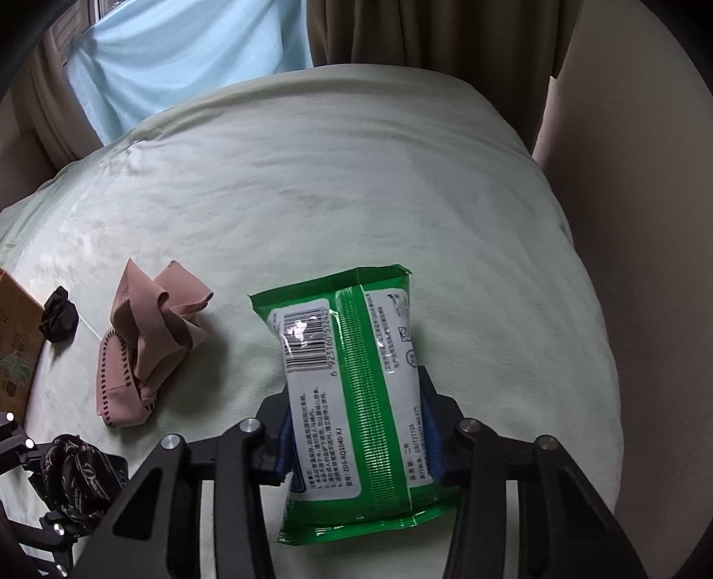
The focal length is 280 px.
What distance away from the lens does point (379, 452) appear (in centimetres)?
8.3

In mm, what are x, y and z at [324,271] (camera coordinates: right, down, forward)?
(-19, -19, 163)

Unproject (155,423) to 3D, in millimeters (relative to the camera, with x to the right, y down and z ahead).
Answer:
(-116, 69, 115)

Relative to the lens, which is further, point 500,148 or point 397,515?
point 500,148

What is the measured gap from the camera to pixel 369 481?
0.08m

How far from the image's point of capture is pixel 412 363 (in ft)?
0.32

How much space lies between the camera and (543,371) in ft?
0.38

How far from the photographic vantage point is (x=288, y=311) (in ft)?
0.37

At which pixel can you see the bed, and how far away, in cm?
[357,178], 21.4 cm

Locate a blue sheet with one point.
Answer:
(187, 58)

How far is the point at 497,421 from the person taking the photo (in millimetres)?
108

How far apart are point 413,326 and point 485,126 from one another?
0.955 ft

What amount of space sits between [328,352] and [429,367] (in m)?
0.05

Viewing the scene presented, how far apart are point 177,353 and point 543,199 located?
11.77 inches

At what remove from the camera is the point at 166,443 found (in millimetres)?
63

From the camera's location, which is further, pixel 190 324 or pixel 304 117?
pixel 304 117

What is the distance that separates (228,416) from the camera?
0.390 ft

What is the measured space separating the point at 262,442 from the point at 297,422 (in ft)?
0.05

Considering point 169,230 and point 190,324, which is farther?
point 169,230
